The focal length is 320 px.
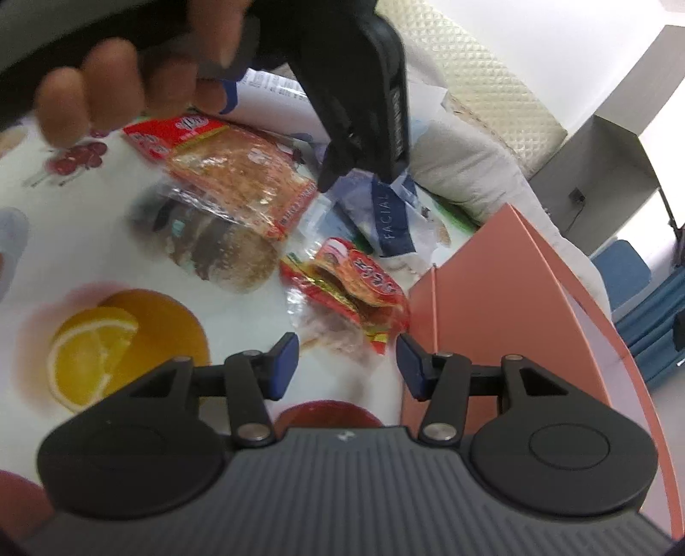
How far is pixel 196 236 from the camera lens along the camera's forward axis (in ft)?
0.61

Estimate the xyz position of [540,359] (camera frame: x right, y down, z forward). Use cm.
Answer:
(8.8, 4.3, 12.1)

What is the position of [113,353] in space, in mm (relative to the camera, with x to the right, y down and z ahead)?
(-107, 40, 112)

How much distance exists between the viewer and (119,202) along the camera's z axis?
16.3 cm

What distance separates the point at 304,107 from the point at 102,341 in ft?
0.91

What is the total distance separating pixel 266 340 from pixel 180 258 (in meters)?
0.07

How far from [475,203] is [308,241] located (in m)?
0.40

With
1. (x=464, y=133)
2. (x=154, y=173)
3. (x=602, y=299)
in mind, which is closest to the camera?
(x=154, y=173)

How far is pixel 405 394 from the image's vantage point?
20.1 centimetres

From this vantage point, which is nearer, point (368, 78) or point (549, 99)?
point (368, 78)

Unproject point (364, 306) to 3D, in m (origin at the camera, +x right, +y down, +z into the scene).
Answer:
(0.013, 0.031, 0.233)

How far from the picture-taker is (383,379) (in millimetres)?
205

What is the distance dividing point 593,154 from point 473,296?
203.9 centimetres

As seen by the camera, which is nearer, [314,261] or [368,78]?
[368,78]

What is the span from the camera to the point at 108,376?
104 millimetres

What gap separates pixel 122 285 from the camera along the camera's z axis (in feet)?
0.45

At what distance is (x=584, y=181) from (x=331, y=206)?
6.665ft

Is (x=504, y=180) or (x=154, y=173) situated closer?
(x=154, y=173)

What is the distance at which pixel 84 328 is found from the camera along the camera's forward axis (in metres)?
0.11

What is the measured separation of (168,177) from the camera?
0.20 m

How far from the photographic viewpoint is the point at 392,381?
8.21 inches

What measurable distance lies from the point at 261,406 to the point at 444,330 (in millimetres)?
169

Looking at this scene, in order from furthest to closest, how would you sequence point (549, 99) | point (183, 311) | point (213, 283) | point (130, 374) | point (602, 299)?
point (549, 99), point (602, 299), point (213, 283), point (183, 311), point (130, 374)
